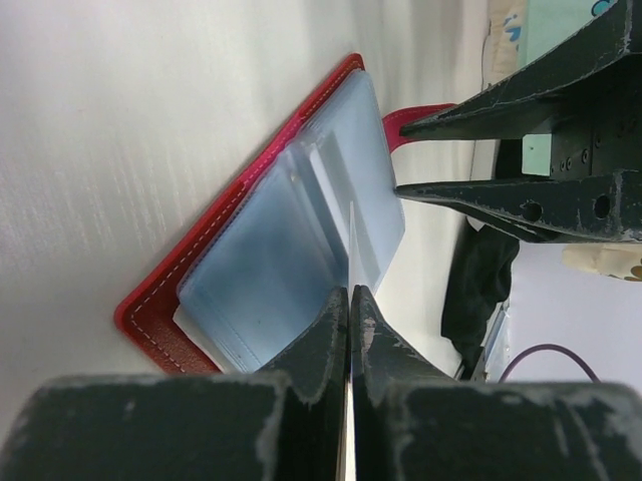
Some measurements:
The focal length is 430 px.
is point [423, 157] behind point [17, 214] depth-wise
Yes.
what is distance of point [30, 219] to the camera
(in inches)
3.8
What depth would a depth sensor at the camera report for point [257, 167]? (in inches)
6.0
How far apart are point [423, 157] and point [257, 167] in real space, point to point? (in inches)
6.9
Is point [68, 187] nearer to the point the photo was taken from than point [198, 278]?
Yes.
